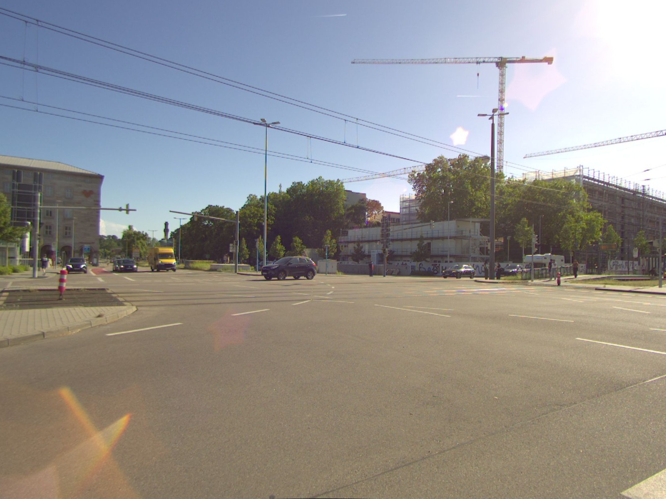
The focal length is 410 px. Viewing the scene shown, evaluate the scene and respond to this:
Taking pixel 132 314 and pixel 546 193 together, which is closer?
pixel 132 314

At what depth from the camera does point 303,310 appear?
10.0 m

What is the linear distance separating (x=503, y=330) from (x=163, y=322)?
665 cm

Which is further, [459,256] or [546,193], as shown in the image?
[546,193]

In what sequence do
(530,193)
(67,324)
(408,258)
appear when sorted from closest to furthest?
1. (67,324)
2. (408,258)
3. (530,193)

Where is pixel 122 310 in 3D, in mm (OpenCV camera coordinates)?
(-4518, 1253, 8716)

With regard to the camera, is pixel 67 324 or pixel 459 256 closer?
pixel 67 324

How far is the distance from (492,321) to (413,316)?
1.74m

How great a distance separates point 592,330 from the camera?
8711mm

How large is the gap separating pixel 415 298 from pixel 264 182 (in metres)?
28.6

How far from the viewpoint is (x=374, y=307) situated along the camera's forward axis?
1101cm

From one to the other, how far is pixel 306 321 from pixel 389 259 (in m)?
67.7

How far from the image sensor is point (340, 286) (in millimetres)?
19111

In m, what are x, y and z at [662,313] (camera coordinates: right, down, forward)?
(9.45, 1.76, 11.88)

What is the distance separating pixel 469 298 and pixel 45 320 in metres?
12.2

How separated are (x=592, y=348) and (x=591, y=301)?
9204mm

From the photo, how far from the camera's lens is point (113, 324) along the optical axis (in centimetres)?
729

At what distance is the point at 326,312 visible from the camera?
31.7ft

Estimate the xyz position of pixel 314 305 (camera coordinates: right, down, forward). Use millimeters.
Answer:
(-509, 1464, 11064)

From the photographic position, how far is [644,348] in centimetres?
688

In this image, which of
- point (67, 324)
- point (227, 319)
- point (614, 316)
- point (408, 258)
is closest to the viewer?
point (67, 324)

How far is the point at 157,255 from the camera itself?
152 ft

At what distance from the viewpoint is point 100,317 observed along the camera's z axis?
7.72 metres
